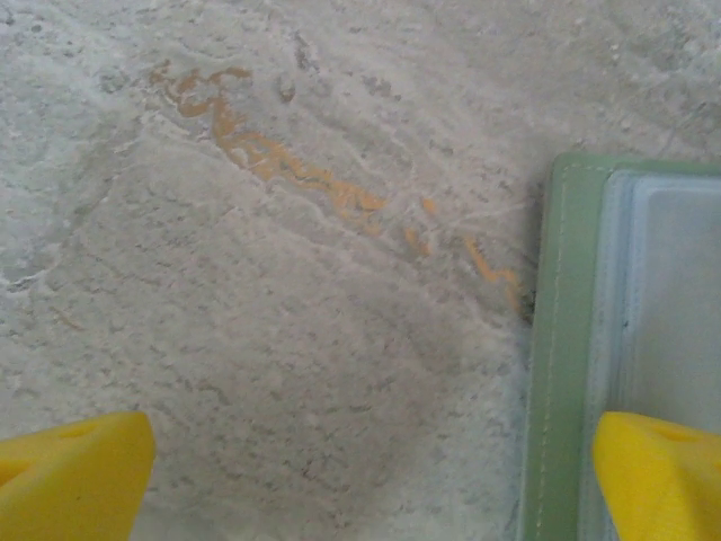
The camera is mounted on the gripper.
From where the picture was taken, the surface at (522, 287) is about 107 mm away.
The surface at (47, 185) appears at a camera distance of 118 mm.
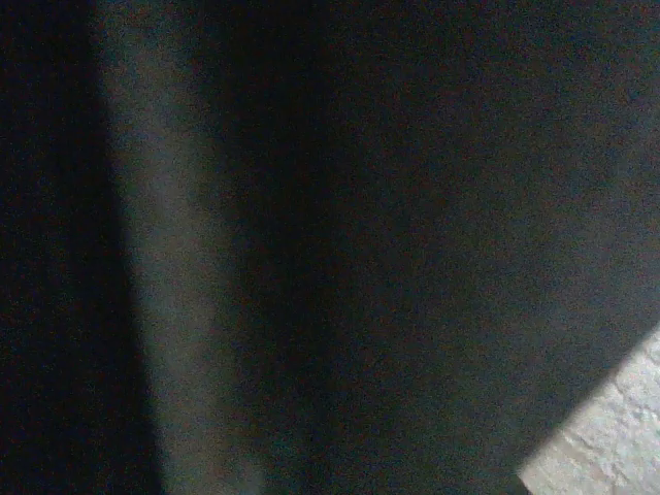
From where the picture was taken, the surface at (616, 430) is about 93 mm away.
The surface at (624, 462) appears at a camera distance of 91 mm.
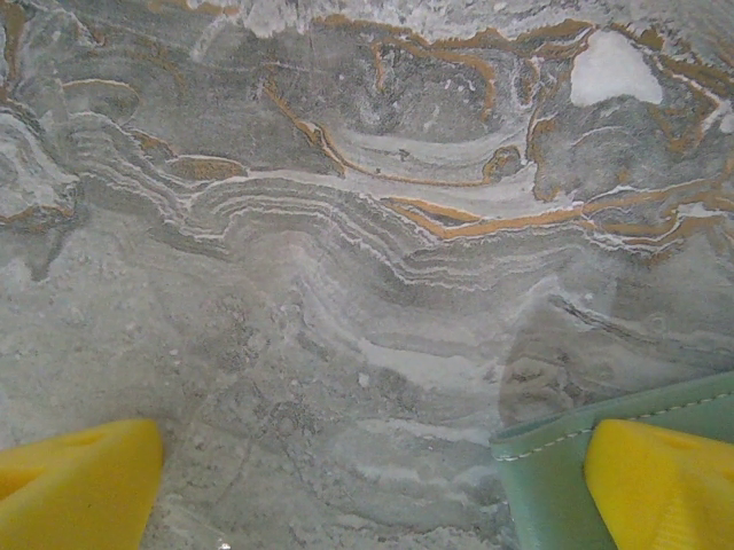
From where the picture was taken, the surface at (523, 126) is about 101 mm away.
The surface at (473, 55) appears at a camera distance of 101 mm.
